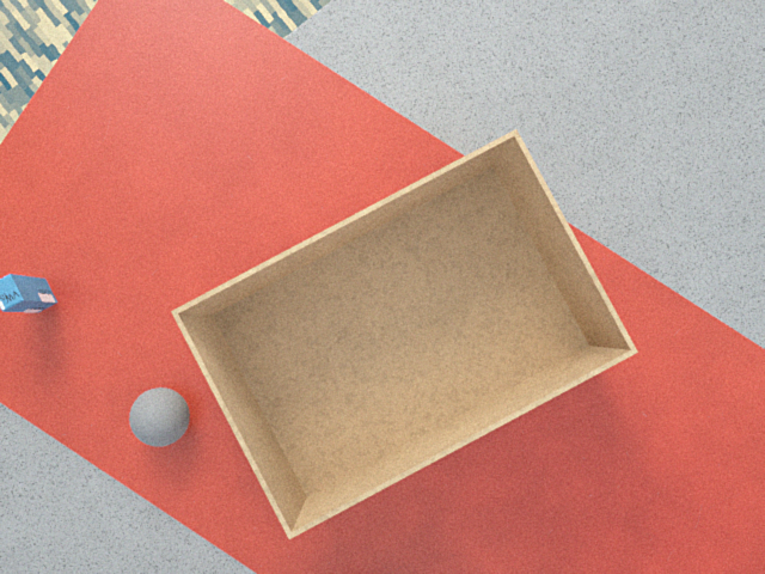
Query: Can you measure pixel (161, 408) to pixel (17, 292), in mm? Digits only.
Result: 119
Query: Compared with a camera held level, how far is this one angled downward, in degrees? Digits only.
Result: 87
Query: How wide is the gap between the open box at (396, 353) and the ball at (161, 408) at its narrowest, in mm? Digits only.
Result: 38
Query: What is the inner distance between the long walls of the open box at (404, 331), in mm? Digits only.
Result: 144
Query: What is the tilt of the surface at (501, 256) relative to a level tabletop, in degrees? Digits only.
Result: 0
